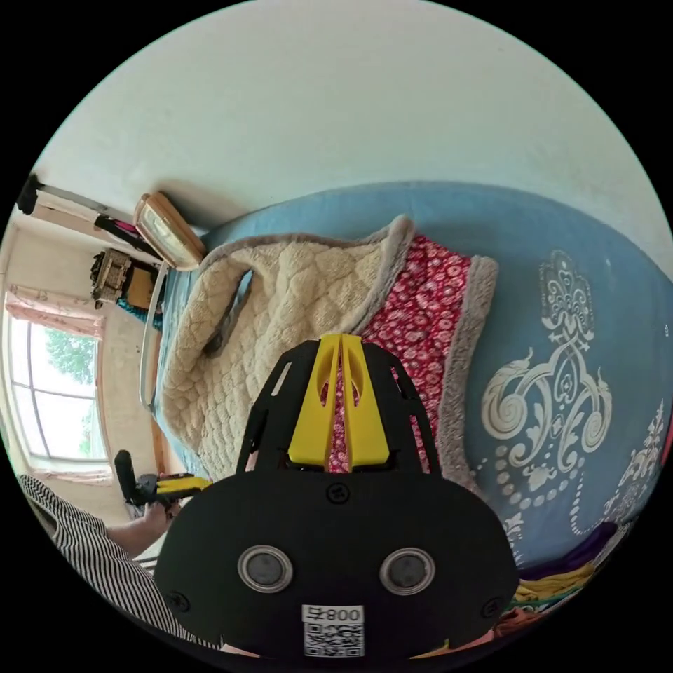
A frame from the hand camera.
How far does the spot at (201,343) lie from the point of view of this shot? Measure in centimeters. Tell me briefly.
45.9 centimetres.
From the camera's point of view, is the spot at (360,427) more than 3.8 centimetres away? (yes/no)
yes
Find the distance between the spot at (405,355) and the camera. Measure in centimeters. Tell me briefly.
Depth: 25.6 centimetres.
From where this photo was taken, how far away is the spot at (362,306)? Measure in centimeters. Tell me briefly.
Somewhere near 29.4 centimetres.
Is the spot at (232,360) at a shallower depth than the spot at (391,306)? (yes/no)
no
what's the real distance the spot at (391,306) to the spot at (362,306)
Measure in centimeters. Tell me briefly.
Straight line: 4.6 centimetres.
